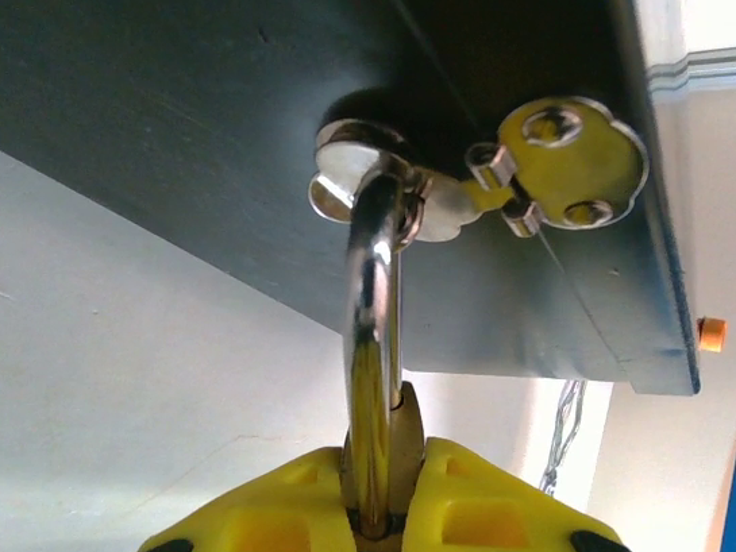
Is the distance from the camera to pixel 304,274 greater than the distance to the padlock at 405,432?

Yes.

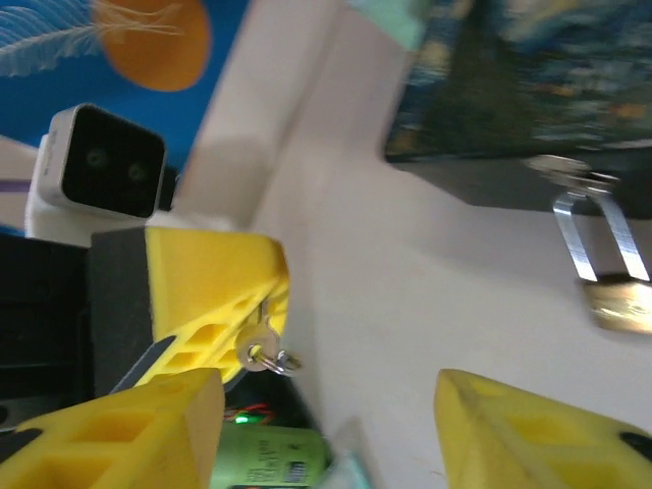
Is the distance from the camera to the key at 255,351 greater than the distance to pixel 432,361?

No.

